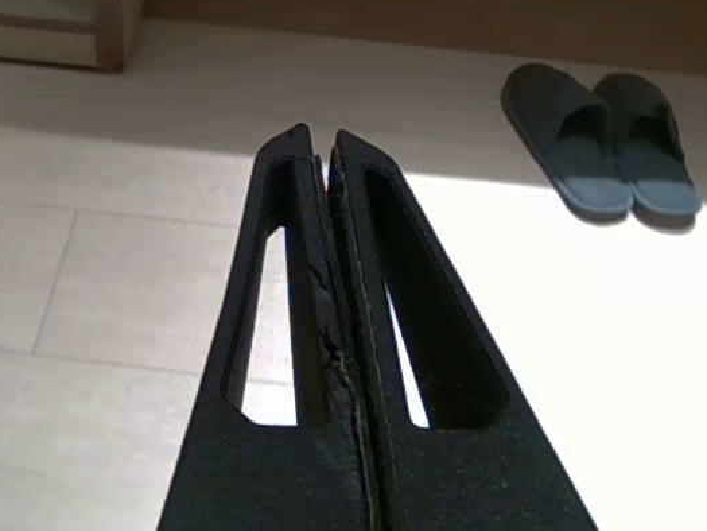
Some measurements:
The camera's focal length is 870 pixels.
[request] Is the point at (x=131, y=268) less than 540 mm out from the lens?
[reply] no
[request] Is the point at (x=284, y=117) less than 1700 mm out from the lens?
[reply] yes
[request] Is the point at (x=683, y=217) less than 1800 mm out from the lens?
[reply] yes
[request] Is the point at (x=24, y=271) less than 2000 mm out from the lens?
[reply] yes
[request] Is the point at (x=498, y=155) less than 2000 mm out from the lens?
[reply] yes
